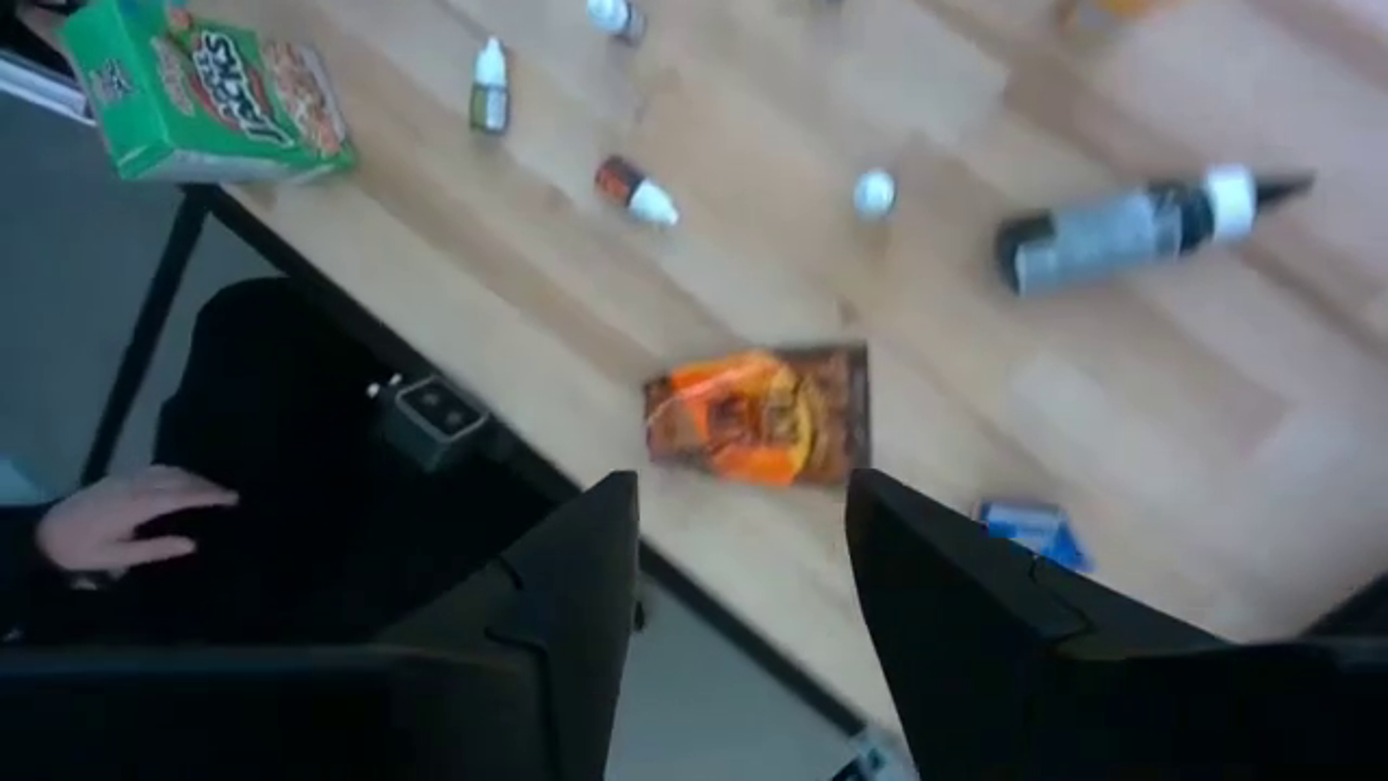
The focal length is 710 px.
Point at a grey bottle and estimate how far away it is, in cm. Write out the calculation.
Position in the image: (1128, 222)
Edges: (1143, 186), (1161, 258)
Size in the image = sqrt((1161 - 1143)^2 + (258 - 186)^2) = 74 px
Actual size ≈ 3.2 cm
Distance from the camera = focal length * actual size / size in the image = 710 * 3.2 / 74 = 30.7 cm
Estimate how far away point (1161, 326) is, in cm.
33.0
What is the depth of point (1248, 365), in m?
0.323
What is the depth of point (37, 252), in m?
1.845
